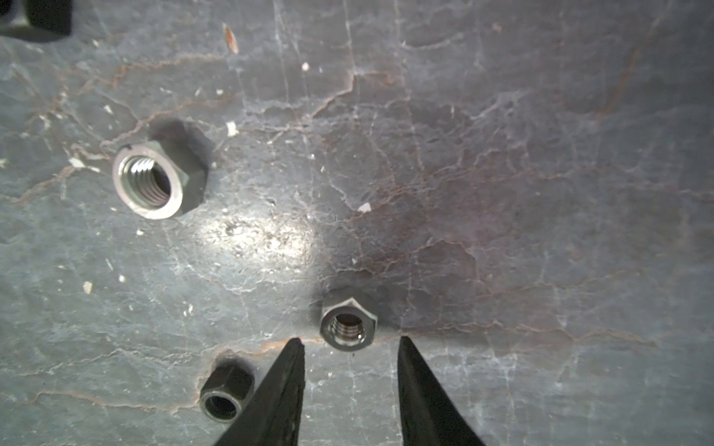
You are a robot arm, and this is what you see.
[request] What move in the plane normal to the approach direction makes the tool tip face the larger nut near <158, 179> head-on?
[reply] left: 70 mm and up: 56 mm
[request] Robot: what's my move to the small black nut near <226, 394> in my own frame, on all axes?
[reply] left: 54 mm, down: 29 mm and forward: 4 mm
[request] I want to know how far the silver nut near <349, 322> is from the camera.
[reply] about 104 mm
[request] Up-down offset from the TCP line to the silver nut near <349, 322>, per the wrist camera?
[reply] up: 3 mm
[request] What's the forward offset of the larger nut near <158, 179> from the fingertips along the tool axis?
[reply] about 28 mm
